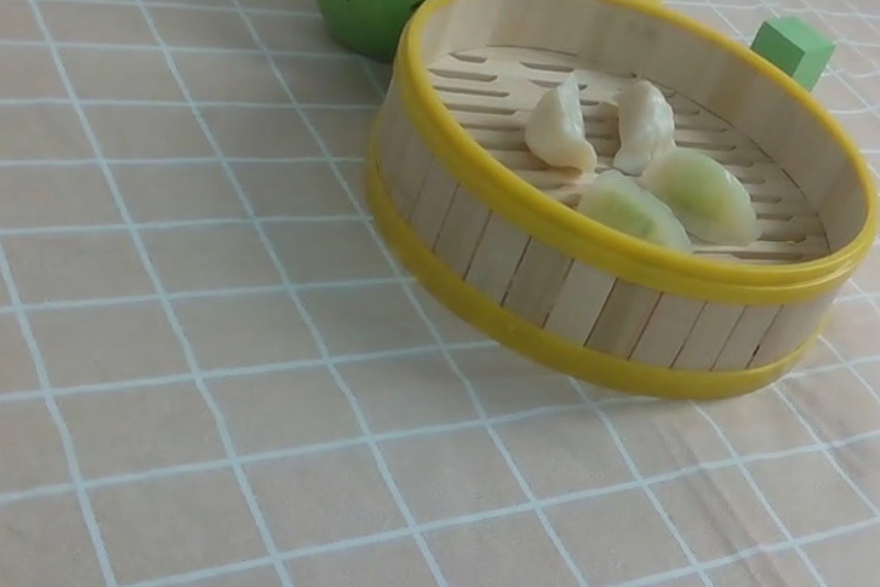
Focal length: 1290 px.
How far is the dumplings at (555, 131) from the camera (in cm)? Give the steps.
Real span ≈ 3.8 cm
Edge pixels: (545, 91), (566, 168)
Apparent span = √((566 − 545)² + (168 − 91)²) = 80 px
Depth = focal length × real span ÷ apparent span = 1290 × 3.8 ÷ 80 = 61.3 cm
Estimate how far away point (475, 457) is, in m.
0.480
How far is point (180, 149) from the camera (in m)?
0.557
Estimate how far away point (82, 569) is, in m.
0.383
